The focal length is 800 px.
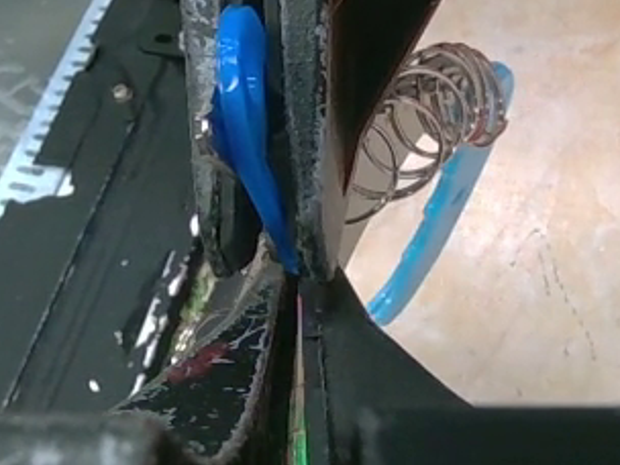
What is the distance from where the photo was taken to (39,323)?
0.412m

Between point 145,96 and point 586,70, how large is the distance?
0.815ft

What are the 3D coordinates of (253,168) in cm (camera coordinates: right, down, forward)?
(-0.7, -0.8, 9.9)

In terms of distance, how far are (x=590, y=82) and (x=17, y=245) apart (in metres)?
0.321

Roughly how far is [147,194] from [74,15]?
0.147 metres

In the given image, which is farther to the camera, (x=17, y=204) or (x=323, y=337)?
(x=17, y=204)

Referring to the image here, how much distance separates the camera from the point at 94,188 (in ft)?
1.451

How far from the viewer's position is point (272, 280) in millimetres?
126

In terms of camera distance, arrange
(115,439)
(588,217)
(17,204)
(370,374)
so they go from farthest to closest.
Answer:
(17,204), (588,217), (370,374), (115,439)

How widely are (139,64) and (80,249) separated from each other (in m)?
0.120

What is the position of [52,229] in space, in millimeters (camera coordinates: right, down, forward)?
(-139, -2, 436)

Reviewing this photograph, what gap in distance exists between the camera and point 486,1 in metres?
0.455

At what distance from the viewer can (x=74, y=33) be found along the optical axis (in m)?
0.494

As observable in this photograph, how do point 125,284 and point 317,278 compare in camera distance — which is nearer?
point 317,278

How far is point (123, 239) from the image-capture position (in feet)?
1.404

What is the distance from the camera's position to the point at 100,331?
1.342 feet

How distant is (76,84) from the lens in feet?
1.556
